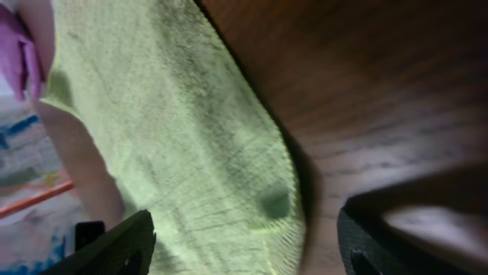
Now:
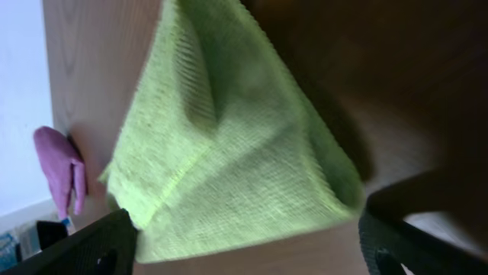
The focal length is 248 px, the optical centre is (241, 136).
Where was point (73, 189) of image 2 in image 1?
[27, 73]
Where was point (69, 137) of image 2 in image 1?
[14, 10]
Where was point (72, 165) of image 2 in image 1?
[21, 43]
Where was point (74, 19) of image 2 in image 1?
out of view
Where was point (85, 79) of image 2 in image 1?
out of view
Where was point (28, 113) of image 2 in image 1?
out of view
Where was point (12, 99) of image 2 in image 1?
out of view
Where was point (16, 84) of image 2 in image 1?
out of view
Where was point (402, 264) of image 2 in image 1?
on the gripper
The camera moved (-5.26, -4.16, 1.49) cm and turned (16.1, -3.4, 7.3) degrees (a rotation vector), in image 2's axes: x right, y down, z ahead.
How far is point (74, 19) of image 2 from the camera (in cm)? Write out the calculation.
Same point in image 1: out of view, so can't triangulate
Estimated depth ≈ 27.5 cm
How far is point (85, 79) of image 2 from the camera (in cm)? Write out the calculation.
Same point in image 1: out of view, so can't triangulate
Estimated depth ≈ 30.4 cm
